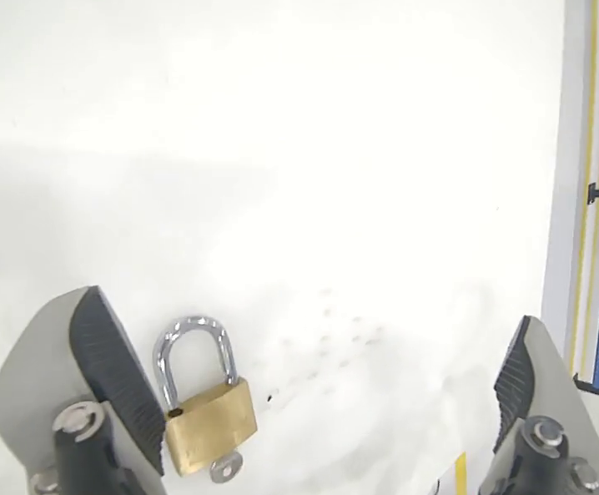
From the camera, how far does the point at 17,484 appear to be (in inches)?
5.84

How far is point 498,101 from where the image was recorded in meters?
0.353

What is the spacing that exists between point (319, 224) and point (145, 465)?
0.563ft

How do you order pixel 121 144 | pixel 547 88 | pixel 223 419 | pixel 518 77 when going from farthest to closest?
pixel 547 88
pixel 518 77
pixel 223 419
pixel 121 144

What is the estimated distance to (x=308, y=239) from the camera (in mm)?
230

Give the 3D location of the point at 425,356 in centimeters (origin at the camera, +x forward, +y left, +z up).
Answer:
(33.5, -11.1, -9.5)

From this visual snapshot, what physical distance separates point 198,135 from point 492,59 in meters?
0.276

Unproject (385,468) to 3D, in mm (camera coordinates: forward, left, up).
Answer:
(321, -75, -193)

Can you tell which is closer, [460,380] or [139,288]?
[139,288]

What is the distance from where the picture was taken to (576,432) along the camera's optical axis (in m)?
0.078

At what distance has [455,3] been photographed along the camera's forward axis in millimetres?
293

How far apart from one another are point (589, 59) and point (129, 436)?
3065 millimetres

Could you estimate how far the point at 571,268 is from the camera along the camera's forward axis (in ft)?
8.761

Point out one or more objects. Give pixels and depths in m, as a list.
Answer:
- small silver key (226,467): 0.206 m
- padlock (202,413): 0.182 m

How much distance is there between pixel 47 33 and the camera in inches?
5.74

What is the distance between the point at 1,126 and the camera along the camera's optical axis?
14.0 cm

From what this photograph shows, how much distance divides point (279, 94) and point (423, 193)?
0.140m

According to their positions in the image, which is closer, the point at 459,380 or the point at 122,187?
the point at 122,187
